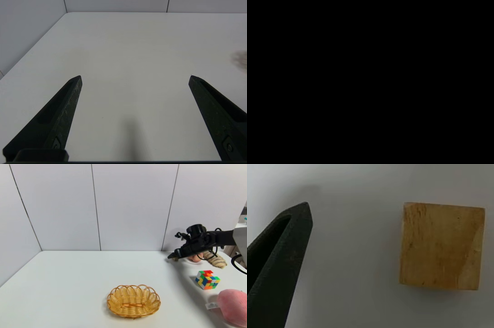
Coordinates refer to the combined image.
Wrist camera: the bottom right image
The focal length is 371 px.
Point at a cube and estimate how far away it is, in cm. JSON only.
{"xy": [441, 246], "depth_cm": 11.6}
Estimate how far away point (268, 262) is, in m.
0.09
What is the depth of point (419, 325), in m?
0.14
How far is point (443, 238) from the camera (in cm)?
11.6
